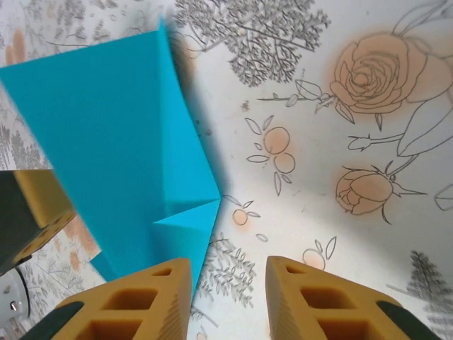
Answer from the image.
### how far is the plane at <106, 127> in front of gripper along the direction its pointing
0.060 metres.

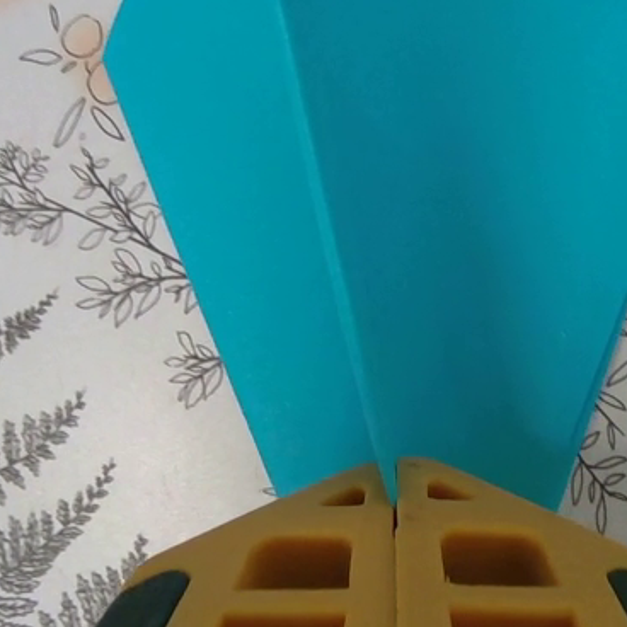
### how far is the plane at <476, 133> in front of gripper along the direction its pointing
0.031 metres.

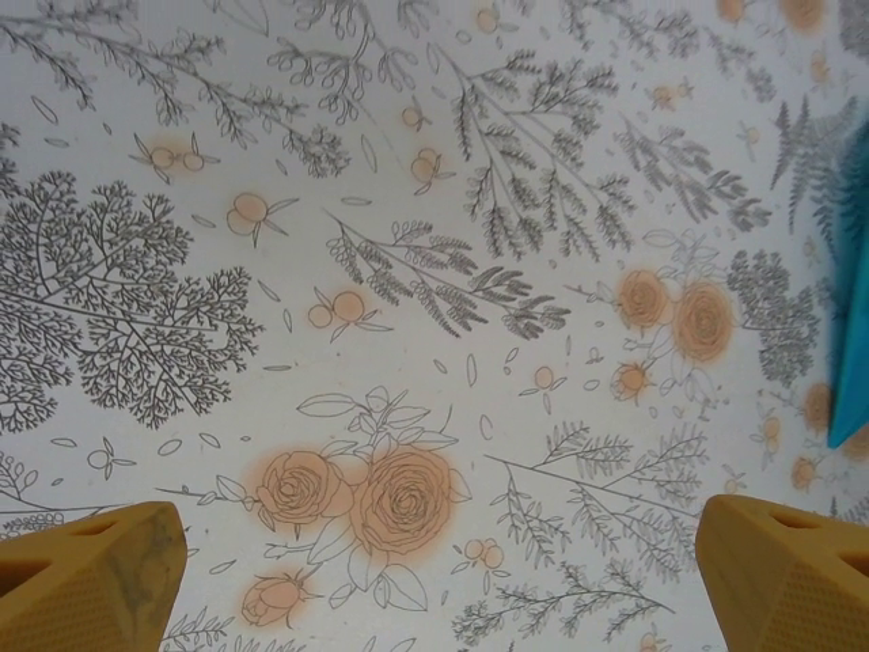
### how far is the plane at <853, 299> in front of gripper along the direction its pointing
0.217 metres.

